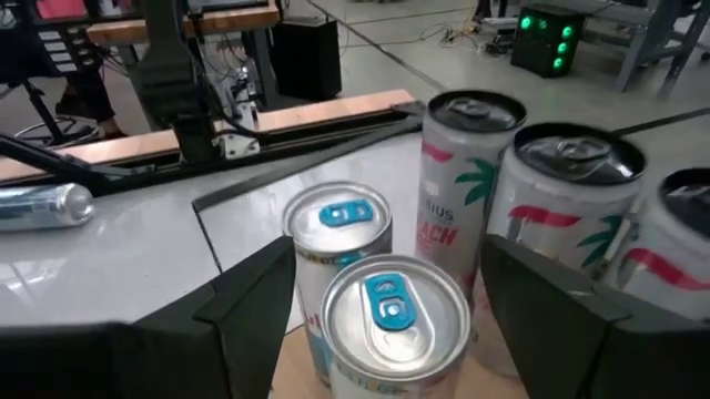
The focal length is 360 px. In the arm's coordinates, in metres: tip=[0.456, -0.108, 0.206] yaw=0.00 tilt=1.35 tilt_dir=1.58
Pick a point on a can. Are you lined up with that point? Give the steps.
Can: at (395, 305)
Where the gripper would land, going straight down: (387, 318)
Offset right in the image ≈ 0.003 m
Offset up in the image ≈ 0.005 m
Image right, in the arm's axes = (cos(yaw), sin(yaw)) = (cos(0.00), sin(0.00)) = (1.000, 0.000)
Image up, in the arm's axes = (-sin(yaw), cos(yaw)) = (0.000, 1.000)
Move = offset right × image right + offset up × image up = 0.003 × (1.000, 0.000) + 0.005 × (0.000, 1.000) = (0.003, 0.005) m
Target = tip + move = (0.456, -0.108) + (0.003, 0.005) = (0.459, -0.103) m
Distance to move = √(0.003² + 0.005²) = 0.006 m
Lined up (within 0.02 m)? 0.006 < 0.02, so yes
